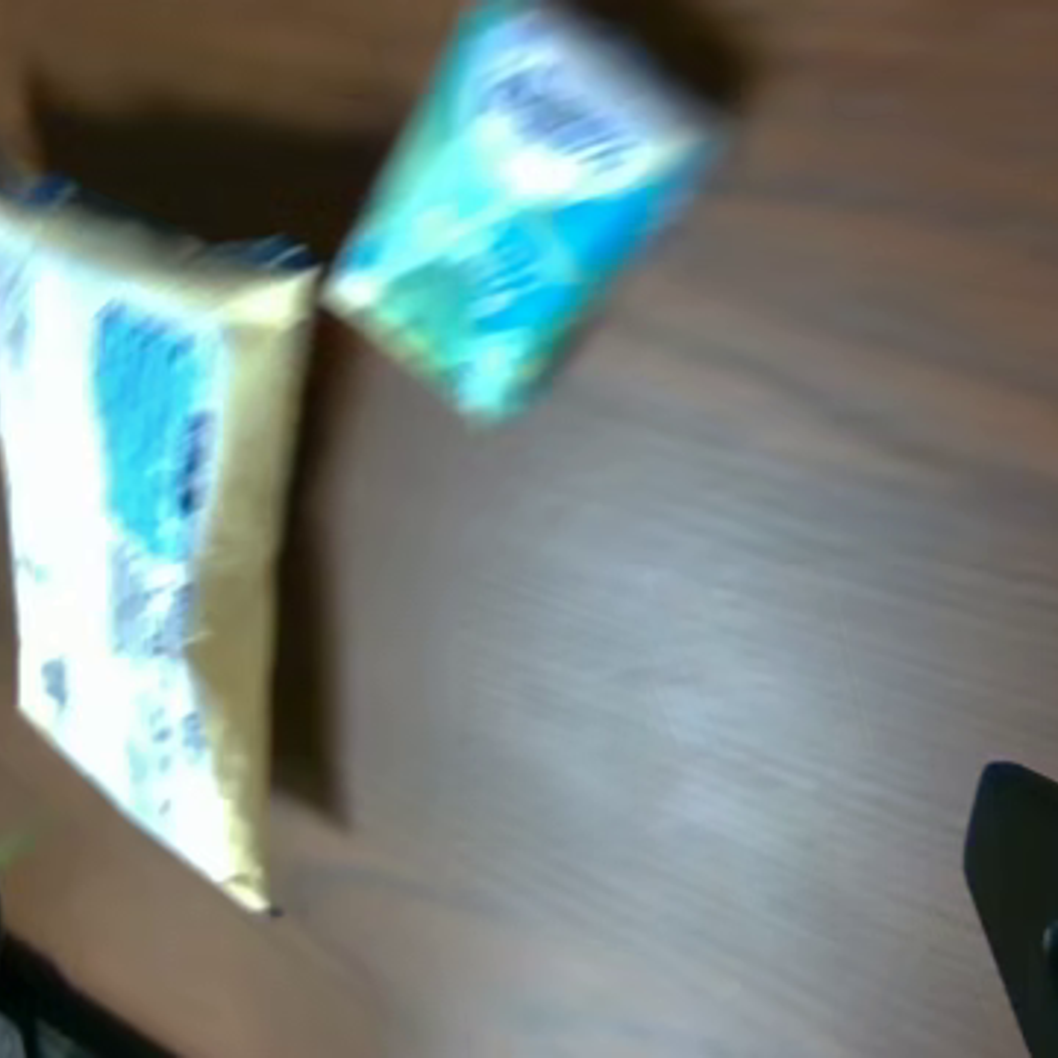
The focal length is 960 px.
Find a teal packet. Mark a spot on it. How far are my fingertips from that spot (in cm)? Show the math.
Where the fingertips would meet: pixel (448, 875), depth ≈ 9.5 cm
Teal packet: pixel (553, 157), depth ≈ 17.7 cm
Ahead = object depth - fingertip depth = 17.7 - 9.5 = 8.2 cm
Right of the fingertips ≈ 1.9 cm
Down from the fingertips ≈ -10.3 cm
Total distance = √(ahead² + right² + down²) = √(8.2² + 1.9² + (-10.3)²) = 13.3 cm
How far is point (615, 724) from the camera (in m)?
0.261
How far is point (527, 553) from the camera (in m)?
0.254
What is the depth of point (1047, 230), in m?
0.172
